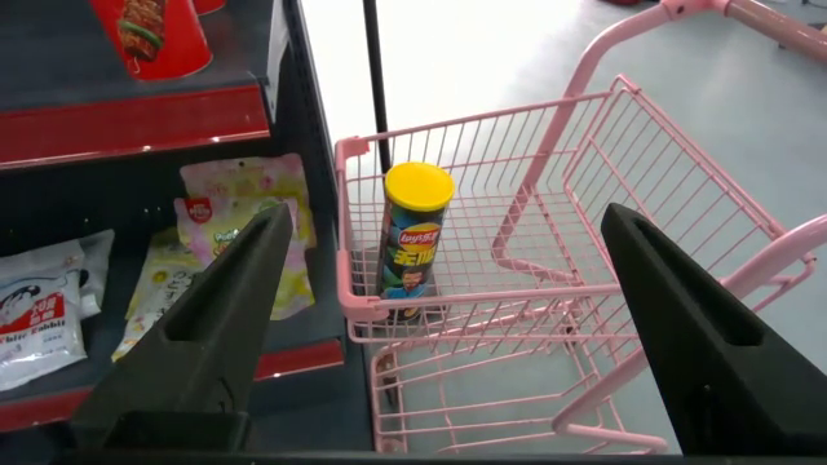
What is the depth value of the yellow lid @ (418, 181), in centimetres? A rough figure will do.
Around 41 cm.

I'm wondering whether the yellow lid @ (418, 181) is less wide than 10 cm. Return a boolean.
True

